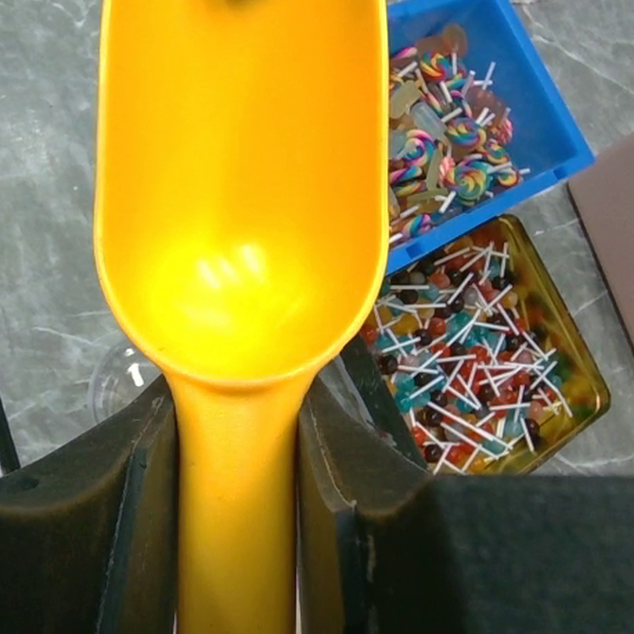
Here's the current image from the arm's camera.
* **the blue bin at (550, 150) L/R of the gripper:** Right.
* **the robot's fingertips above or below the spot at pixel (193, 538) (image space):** Above.
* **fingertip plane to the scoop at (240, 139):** 3.5 cm.
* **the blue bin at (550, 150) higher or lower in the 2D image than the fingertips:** Higher.
